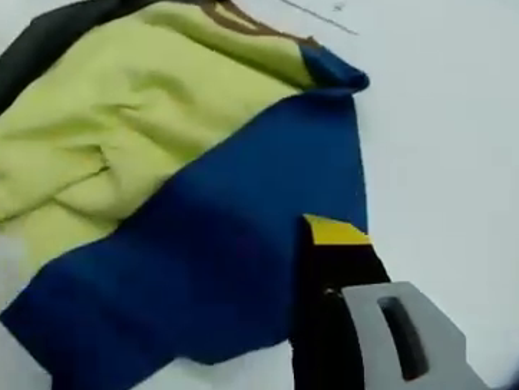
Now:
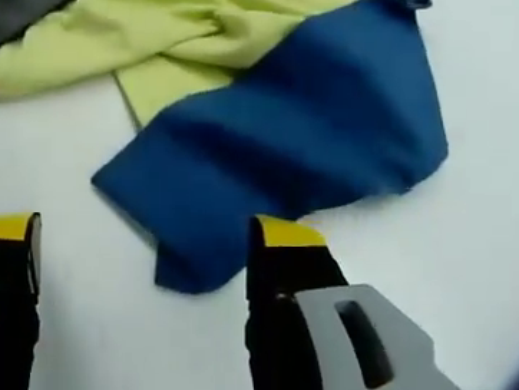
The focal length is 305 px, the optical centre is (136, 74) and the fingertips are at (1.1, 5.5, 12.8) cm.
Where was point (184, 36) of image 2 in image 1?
[71, 179]
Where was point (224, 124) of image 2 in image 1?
[98, 281]
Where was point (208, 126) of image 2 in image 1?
[84, 284]
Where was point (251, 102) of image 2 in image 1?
[125, 258]
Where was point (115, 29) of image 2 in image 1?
[10, 172]
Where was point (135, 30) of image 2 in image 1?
[26, 175]
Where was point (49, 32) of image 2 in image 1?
out of view
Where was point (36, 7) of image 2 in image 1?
out of view
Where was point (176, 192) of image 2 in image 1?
[61, 337]
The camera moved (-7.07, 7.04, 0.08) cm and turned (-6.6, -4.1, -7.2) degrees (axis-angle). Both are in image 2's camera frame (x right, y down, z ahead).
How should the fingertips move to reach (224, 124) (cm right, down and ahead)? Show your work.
Match in image 1: (98, 281)
Lens distortion: too large to triangulate
Depth ≈ 15.0 cm
Right of the camera ≈ 4.5 cm
Down from the camera ≈ 2.5 cm
From the fingertips = (right, down, depth) - fingertips = (4.5, 2.5, 15.0) - (1.1, 5.5, 12.8) = (3.4, -3.0, 2.2) cm
Would closing now pinch that exact spot? no
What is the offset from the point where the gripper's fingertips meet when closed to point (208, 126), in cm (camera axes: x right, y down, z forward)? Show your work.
Match in image 1: (84, 284)
Lens distortion: too large to triangulate
Depth ≈ 15.1 cm
Right of the camera ≈ 3.7 cm
Down from the camera ≈ 2.7 cm
From the fingertips = (right, down, depth) - fingertips = (3.7, 2.7, 15.1) - (1.1, 5.5, 12.8) = (2.6, -2.8, 2.3) cm
Would closing now pinch that exact spot? no
